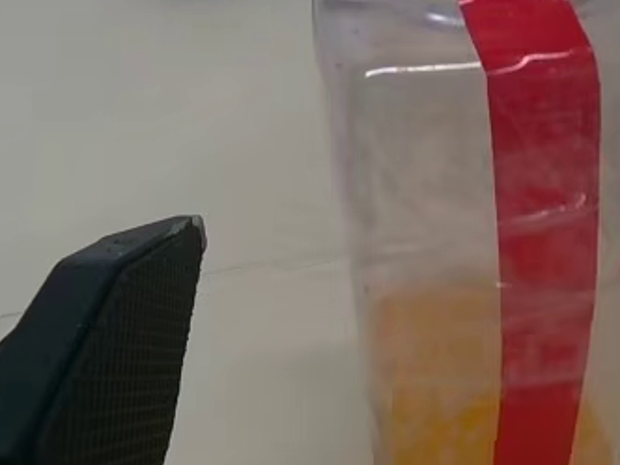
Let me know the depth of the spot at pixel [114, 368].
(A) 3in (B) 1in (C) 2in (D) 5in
(A) 3in
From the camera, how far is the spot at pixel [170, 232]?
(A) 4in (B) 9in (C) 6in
(A) 4in
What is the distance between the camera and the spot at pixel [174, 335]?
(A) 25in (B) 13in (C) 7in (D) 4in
(D) 4in
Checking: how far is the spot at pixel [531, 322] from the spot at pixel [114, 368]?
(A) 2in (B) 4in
(A) 2in
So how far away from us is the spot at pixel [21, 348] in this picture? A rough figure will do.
3in
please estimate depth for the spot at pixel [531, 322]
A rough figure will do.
4in
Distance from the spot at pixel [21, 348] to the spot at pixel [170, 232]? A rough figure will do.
1in
